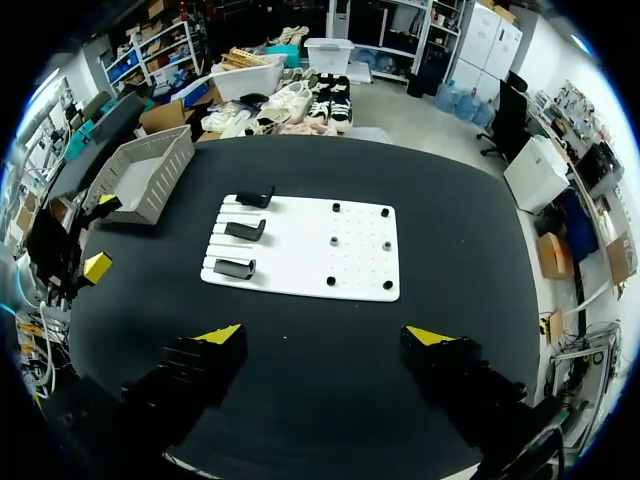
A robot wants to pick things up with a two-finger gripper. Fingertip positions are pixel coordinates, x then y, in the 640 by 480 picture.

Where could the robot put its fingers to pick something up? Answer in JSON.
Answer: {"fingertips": [[245, 247], [251, 222]]}

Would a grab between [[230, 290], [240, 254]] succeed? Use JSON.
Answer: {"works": true}

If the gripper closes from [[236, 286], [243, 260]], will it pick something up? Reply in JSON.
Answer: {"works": true}

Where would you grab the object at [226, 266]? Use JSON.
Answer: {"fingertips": [[236, 287], [241, 258]]}

